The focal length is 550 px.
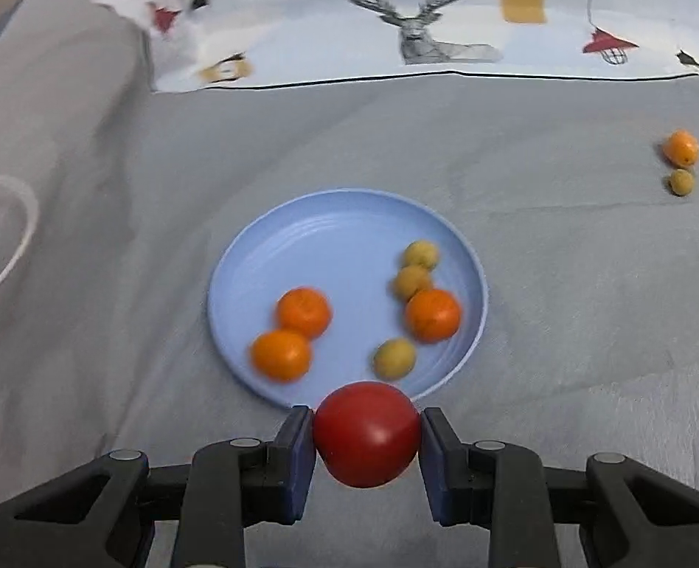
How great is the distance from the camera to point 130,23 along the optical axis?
47.9cm

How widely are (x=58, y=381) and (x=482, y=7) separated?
0.651 metres

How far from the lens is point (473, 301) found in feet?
1.255

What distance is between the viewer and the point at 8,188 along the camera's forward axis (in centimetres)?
30.5

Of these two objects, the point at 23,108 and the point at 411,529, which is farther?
the point at 23,108

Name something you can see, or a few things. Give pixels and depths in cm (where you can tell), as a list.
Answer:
- deer-print pillow (459, 9): 64.7 cm
- red tomato (365, 432): 13.3 cm
- blue plate (311, 230): 43.9 cm
- white charging cable (27, 234)

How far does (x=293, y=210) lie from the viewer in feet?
1.439

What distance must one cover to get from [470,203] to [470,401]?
190 millimetres

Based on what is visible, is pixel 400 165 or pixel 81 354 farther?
pixel 400 165

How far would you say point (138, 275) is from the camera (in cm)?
42.8

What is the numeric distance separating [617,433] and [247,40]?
601mm

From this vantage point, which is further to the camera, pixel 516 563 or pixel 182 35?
pixel 182 35

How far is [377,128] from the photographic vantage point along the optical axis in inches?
20.76

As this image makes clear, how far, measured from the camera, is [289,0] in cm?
64.0

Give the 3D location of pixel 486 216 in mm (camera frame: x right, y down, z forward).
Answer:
(117, -58, 458)

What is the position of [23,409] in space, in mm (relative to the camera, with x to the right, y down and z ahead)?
(-199, 75, 286)

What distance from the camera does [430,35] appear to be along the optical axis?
63.6 cm

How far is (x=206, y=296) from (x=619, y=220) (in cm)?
35.7
